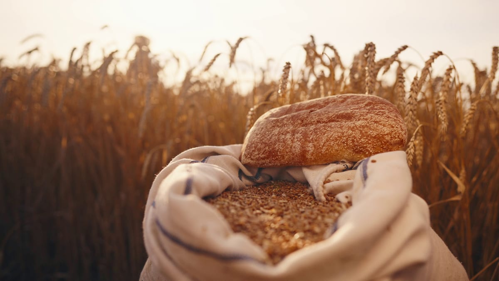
> How wide do my fingers need to spread to hold the baked bread crust at x=324, y=132? (Unit: metres)
0.104
> I need the length of the baked bread crust at x=324, y=132. (Unit: metres)
0.260
